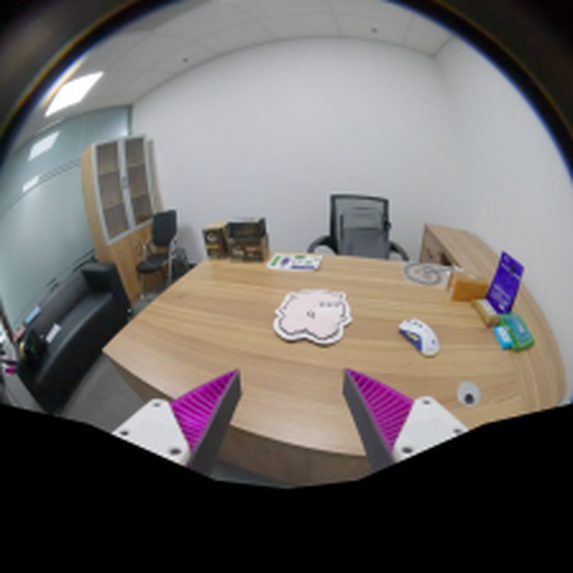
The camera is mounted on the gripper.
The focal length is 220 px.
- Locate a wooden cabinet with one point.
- (118, 188)
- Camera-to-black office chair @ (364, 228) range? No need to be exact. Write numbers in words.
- Four feet.
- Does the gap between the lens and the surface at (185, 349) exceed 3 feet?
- No.
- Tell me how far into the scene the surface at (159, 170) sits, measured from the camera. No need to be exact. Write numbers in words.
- Seven feet.
